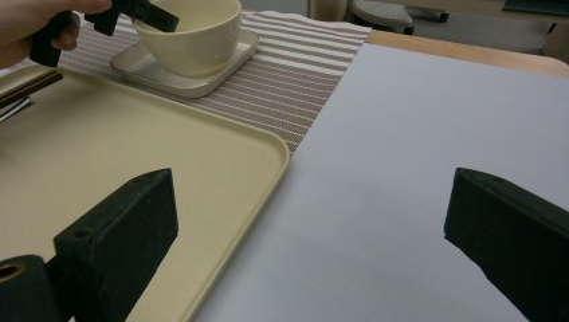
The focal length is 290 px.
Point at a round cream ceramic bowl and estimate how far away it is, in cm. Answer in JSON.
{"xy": [192, 50], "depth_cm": 30.4}
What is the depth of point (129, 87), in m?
0.320
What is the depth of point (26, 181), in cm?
24.7
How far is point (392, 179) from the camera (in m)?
0.240
